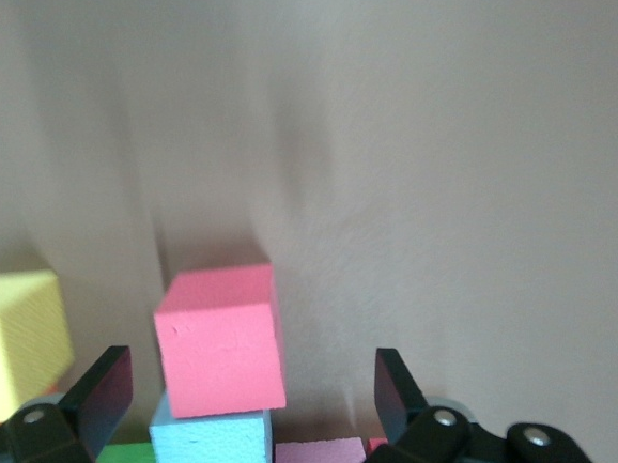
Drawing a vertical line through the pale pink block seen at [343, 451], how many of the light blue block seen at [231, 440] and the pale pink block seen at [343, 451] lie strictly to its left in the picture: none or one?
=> One
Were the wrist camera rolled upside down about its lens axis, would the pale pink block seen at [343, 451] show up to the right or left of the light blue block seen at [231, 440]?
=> Left
